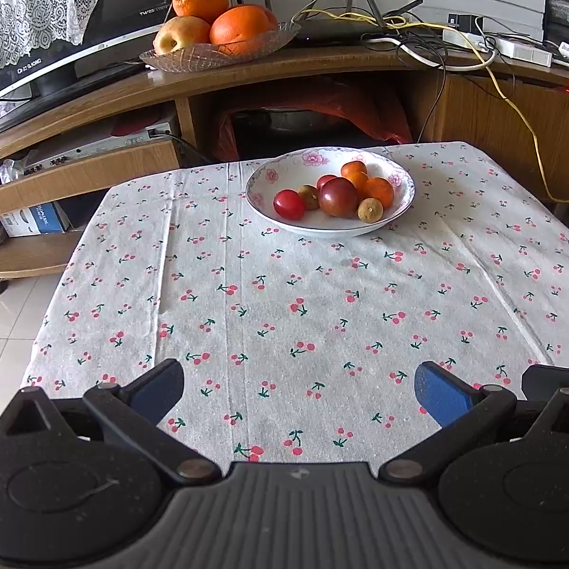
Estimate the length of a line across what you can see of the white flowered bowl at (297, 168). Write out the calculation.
True span ≈ 17.9 cm
Opposite edges: (245, 192), (414, 192)
Span in the image = 414 - 245 = 169 px
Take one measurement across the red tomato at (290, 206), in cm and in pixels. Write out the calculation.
True span ≈ 3.5 cm
Opposite edges: (277, 193), (301, 217)
Span in the image = √((301 - 277)² + (217 - 193)²) = 34 px
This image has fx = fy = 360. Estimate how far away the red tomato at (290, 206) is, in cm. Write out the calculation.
Distance from the camera = focal length · true span / span in the image = 360 · 3.5 / 34 = 37.1 cm
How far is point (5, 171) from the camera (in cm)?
47.0
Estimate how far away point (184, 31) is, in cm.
37.1
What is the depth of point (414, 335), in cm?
26.3
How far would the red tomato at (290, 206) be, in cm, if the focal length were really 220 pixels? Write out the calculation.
Distance from the camera = focal length · true span / span in the image = 220 · 3.5 / 34 = 22.6 cm
